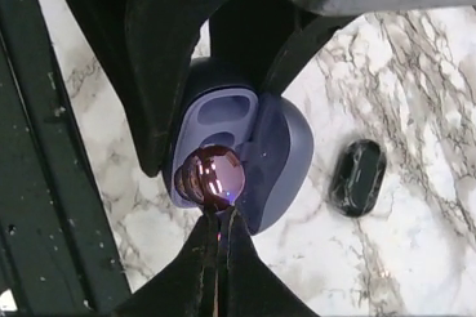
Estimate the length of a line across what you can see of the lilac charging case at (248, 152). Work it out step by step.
Physical span ~ 4.5 cm
Edges: (180, 127), (306, 174)
Span in pixels = sqrt((306 - 180)**2 + (174 - 127)**2) = 134 px
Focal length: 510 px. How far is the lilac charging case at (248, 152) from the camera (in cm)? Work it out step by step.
Distance = focal length * physical span / span in pixels = 510 * 4.5 / 134 = 17.1 cm
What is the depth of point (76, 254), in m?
0.383
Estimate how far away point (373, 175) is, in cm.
41.9
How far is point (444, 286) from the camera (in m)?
0.467
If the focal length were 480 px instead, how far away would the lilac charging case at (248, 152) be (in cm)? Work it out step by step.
Distance = focal length * physical span / span in pixels = 480 * 4.5 / 134 = 16.1 cm
